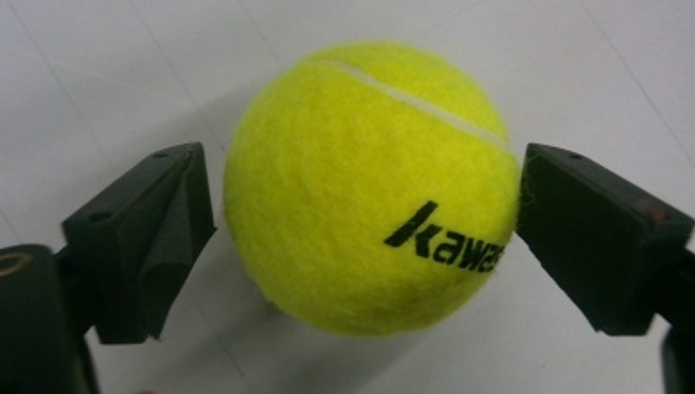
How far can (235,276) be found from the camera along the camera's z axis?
0.383 ft

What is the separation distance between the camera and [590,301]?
77 millimetres

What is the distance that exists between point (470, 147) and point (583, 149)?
0.11 metres

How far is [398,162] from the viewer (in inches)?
2.51

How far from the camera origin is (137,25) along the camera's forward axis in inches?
4.74

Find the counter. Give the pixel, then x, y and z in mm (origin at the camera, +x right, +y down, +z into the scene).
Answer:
(593, 56), at (99, -57, 155)

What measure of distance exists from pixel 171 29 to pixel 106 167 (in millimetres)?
48

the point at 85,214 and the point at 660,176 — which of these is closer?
the point at 85,214

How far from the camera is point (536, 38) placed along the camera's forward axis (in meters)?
0.15

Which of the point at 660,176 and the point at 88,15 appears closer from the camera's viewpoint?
the point at 88,15

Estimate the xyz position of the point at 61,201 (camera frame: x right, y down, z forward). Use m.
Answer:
(-0.082, 0.001, 0.110)

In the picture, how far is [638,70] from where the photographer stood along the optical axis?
158mm

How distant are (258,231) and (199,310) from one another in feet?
0.19

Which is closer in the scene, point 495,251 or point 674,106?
point 495,251

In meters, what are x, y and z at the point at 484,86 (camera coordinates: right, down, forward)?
(0.050, -0.041, 0.142)

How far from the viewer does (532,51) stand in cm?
14.9

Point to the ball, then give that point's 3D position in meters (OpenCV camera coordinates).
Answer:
[371, 188], at (0.004, -0.001, 0.063)

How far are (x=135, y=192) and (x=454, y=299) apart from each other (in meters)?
0.06

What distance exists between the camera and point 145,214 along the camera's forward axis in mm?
68
